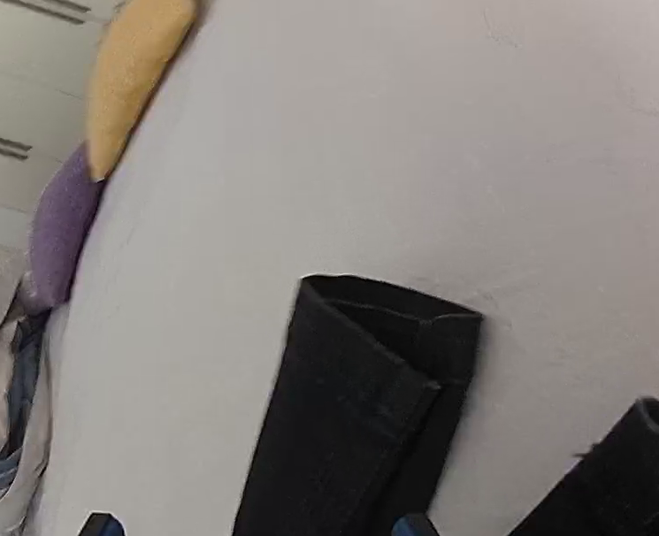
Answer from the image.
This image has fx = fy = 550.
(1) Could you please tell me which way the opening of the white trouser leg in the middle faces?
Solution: That trouser leg is black, not white.
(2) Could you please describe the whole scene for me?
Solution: The ends of two black trouser legs rest on a broad, pale surface that looks like a bed sheet. Yellow and purple cushions lie along its far edge at the left, near some crumpled fabric. Pale panels with dark handles are visible in the upper-left corner.
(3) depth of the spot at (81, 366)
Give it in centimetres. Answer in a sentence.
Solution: The range from the camera to the spot at (81, 366) is 68.8 centimeters.
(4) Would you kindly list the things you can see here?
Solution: I can see black trouser legs, a pale sheet, a yellow cushion, a purple cushion, some crumpled fabric, pale panels with dark handles, and two dark gripper tips.
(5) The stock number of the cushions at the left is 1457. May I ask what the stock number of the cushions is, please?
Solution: The stock number of the cushions is 1457.
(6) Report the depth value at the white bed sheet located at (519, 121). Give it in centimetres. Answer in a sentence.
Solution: The depth at the white bed sheet located at (519, 121) is 19.8 centimeters.
